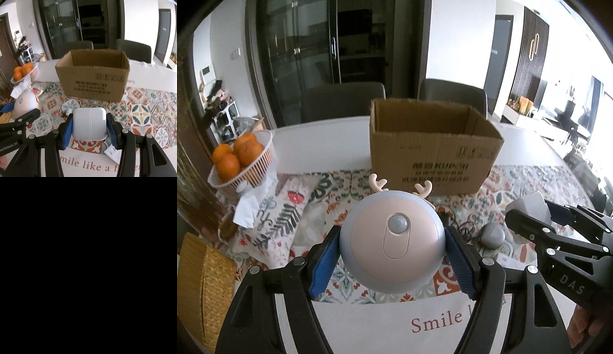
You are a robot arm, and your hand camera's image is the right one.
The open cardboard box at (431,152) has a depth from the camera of 257 mm.
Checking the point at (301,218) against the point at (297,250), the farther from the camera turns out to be the point at (301,218).
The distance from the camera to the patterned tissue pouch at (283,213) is 250 mm.
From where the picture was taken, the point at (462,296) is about 213 mm away.
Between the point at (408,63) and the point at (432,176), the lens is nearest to the point at (432,176).
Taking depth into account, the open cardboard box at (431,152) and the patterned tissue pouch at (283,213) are 273 mm apart.
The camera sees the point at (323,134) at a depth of 509 mm.
